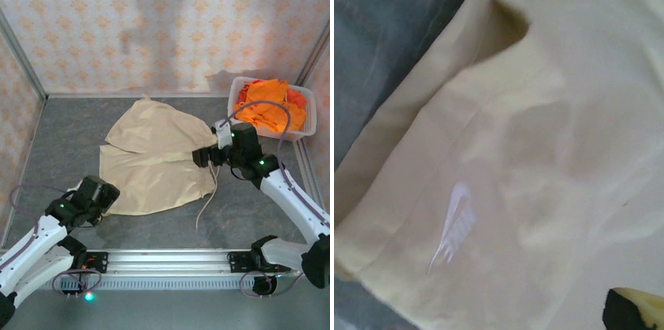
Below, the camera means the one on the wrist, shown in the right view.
The left/right displacement of the small white printed logo seen at [452, 226] relative to the tool tip is 0.2 centimetres left.
The photo places the small white printed logo seen at [452, 226] at a depth of 15.0 centimetres.
